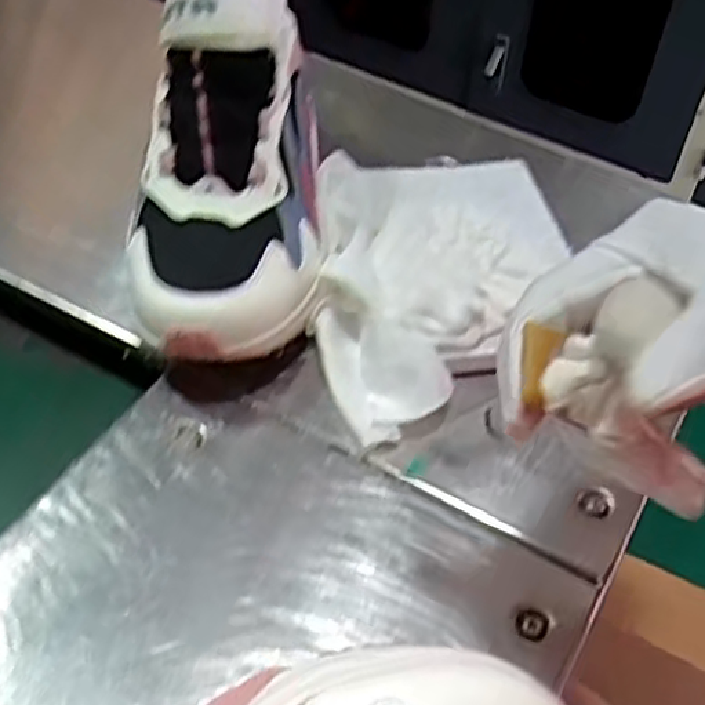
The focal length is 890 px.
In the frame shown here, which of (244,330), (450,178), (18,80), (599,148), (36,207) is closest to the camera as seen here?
(244,330)

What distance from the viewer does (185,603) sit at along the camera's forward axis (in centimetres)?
36.7

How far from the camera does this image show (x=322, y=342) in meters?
0.454

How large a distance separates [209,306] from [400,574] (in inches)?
5.75

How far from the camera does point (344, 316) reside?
45.7 cm

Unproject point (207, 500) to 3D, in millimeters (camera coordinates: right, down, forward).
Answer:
(-66, 67, 402)

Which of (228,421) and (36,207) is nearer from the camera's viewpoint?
(228,421)

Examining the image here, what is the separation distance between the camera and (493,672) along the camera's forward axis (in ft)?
0.905

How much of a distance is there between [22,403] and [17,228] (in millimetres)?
972

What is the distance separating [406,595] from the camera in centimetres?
37.2

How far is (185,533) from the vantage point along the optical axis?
390 mm

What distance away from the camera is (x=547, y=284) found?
0.921 ft

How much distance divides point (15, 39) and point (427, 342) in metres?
0.922

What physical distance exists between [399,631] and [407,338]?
0.143 m

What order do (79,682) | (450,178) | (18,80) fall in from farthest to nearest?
(18,80) → (450,178) → (79,682)

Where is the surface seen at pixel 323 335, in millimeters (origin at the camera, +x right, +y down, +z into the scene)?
(-15, -8, 454)

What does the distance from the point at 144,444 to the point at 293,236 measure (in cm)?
12.6

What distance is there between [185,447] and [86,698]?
0.122m

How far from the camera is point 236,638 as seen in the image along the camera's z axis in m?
0.358

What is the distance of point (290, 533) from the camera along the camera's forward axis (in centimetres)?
39.3

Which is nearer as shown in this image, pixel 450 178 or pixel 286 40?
pixel 286 40

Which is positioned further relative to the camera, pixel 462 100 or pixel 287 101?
pixel 462 100

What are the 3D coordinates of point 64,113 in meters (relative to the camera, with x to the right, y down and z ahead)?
(-0.382, -0.316, 1.209)
